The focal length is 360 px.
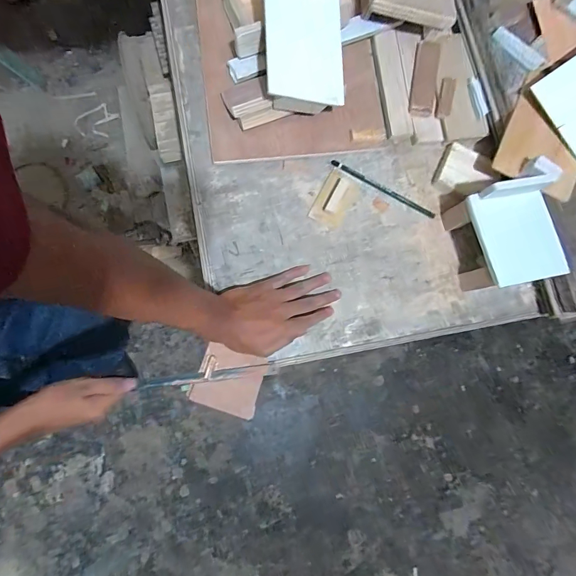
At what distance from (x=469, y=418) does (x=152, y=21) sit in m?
1.450

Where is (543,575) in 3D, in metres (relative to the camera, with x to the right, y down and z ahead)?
(0.805, 0.906, 1.270)

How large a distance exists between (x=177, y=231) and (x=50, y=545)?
1074 millimetres

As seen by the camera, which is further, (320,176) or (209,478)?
(209,478)

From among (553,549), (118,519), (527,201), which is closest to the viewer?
(527,201)

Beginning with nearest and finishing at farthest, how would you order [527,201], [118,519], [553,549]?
[527,201], [118,519], [553,549]

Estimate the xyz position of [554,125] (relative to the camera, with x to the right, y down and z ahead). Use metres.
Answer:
(0.341, -0.212, 0.474)

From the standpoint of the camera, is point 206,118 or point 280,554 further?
point 280,554

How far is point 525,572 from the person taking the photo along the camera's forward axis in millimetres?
1261

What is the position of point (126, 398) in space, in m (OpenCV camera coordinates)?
(-0.544, 0.362, 1.183)

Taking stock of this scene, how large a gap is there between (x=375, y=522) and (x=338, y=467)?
7.83 inches

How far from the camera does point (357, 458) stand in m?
1.258

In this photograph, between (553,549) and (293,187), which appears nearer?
(293,187)

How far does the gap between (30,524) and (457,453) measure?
1403 mm

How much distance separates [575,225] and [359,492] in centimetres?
108.1

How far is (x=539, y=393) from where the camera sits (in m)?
1.348

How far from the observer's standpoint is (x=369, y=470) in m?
1.259

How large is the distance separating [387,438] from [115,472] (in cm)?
90.9

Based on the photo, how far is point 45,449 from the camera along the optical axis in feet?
3.821

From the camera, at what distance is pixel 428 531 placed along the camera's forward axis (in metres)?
1.255

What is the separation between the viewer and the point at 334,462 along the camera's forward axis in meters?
1.256

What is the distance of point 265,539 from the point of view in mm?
1205

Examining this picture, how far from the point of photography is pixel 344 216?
50.0cm
